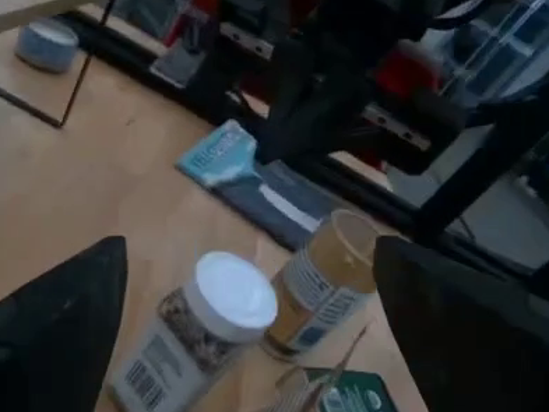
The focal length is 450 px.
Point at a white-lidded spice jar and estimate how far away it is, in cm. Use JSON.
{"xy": [215, 313], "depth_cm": 19.7}
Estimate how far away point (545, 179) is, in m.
4.703
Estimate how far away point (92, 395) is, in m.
0.086
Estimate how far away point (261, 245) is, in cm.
44.6
